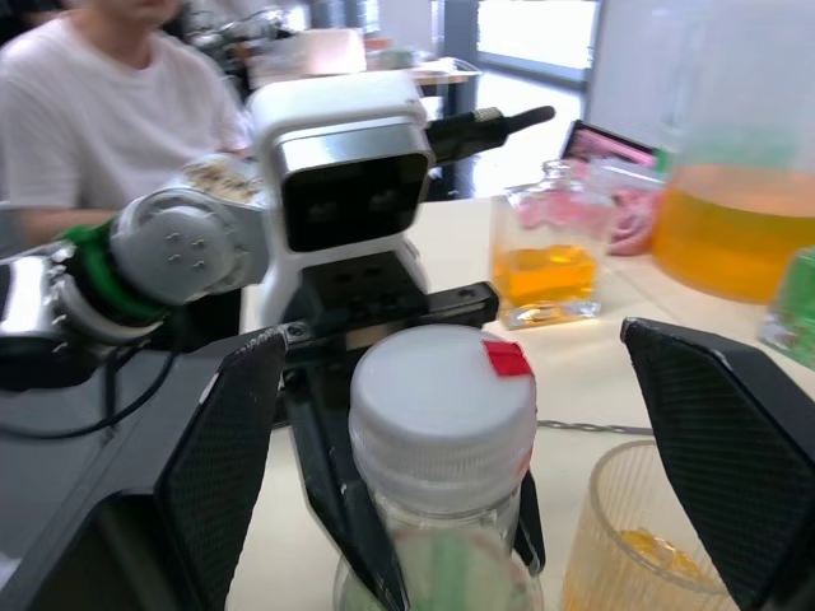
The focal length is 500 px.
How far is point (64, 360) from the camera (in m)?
0.268
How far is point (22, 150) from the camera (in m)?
0.757
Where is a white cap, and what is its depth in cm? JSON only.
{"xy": [442, 427], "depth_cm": 8.2}
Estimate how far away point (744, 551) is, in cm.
6.7
